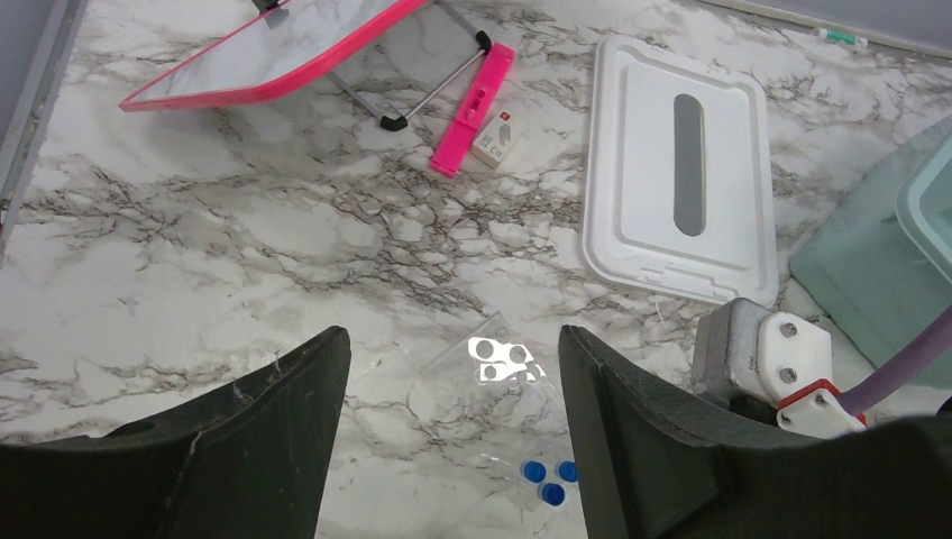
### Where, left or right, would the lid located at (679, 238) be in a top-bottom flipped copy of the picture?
right

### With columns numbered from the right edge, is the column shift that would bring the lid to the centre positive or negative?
positive

